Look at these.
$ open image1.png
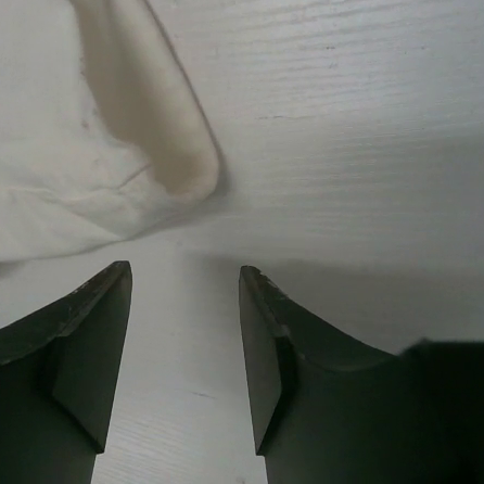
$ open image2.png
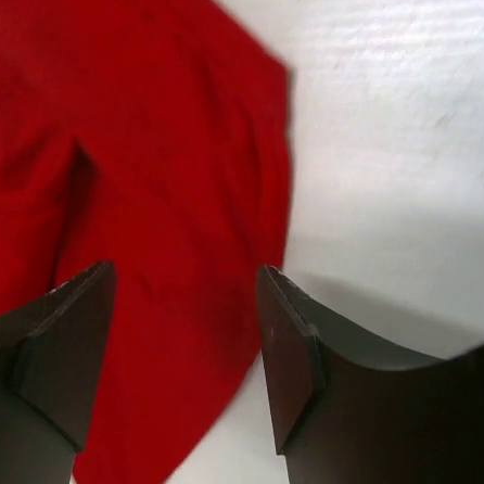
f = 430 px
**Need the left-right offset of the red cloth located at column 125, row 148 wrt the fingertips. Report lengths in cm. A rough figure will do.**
From here, 3 cm left.

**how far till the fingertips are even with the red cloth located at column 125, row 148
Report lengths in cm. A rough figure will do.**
The red cloth located at column 125, row 148 is 8 cm ahead.

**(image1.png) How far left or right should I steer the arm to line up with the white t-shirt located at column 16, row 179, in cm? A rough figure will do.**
I'd say 8 cm left.

